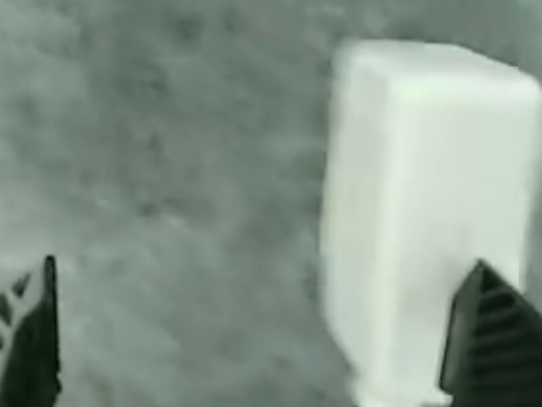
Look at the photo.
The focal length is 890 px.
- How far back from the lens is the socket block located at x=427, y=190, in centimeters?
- 12.2cm or so.
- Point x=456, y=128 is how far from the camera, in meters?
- I'd say 0.120m.
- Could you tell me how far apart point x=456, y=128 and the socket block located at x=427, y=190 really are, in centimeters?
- They're about 0.9cm apart.
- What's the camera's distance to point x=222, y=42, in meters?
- Point x=222, y=42 sits about 0.133m away.
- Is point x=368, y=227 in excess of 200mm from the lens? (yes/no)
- No.
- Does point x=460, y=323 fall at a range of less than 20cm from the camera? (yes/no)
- Yes.
